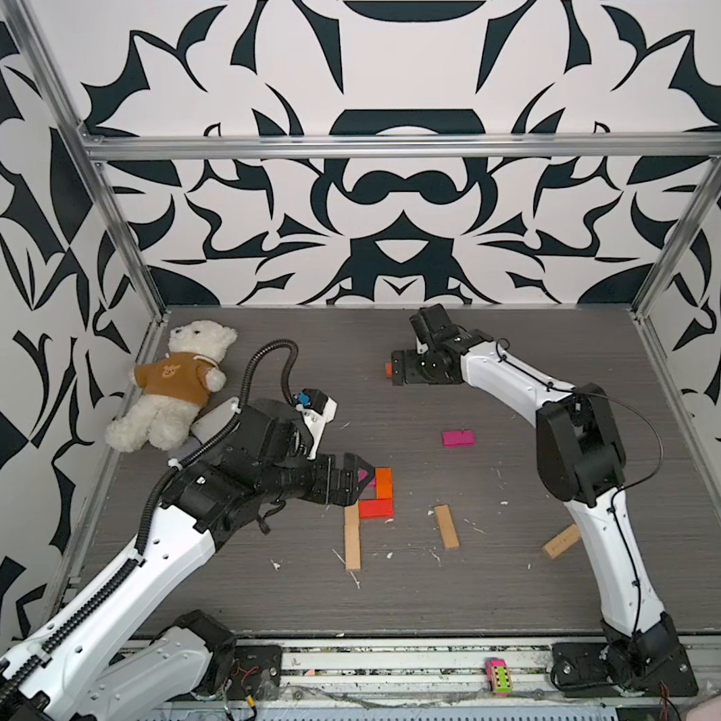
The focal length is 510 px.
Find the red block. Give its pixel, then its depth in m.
(380, 508), 0.913 m
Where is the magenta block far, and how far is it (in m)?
(451, 438), 1.000 m
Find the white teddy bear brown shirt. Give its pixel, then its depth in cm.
(175, 386), 99.6 cm
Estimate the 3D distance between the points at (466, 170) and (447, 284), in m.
0.297
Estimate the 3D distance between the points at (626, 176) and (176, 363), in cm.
96.6
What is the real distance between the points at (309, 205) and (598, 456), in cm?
74.7
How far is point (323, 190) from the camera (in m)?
1.037
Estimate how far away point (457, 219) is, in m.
1.097
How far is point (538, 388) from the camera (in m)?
0.664
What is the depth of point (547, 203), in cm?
106.8
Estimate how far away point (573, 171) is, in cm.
101.3
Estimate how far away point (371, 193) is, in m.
1.045
